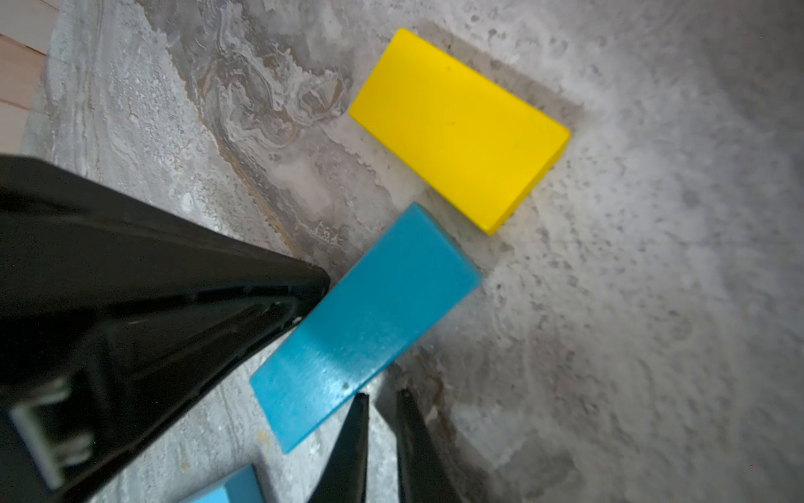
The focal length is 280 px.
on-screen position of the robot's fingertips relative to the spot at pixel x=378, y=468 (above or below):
above
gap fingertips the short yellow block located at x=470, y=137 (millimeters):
84
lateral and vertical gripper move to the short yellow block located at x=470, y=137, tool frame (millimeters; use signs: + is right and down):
[22, -79]
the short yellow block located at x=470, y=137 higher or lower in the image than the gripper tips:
higher
